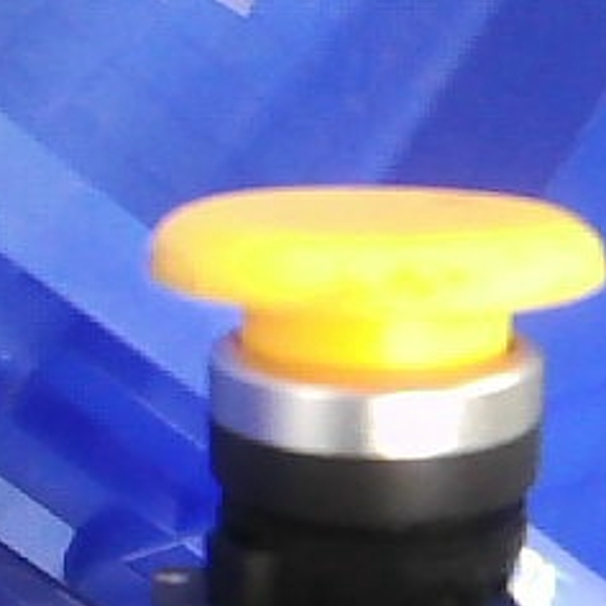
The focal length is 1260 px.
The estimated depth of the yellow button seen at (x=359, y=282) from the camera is 3.6 in.
